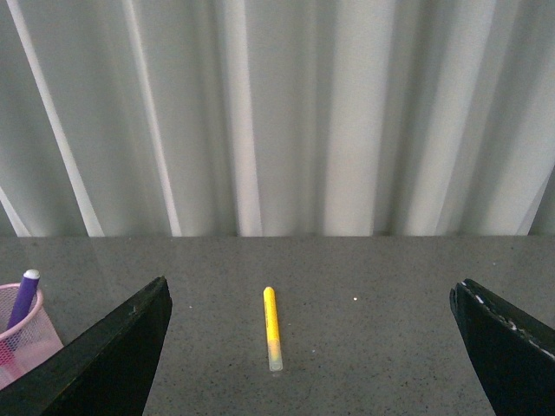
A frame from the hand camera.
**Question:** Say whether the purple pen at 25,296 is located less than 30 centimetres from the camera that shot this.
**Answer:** No.

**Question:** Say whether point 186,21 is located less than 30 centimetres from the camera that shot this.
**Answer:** No.

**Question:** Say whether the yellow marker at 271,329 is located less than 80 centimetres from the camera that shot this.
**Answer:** Yes.

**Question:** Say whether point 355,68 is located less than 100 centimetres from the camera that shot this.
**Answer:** Yes.

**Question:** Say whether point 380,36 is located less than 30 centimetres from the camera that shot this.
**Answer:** No.

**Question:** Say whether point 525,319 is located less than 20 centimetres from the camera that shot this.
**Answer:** Yes.

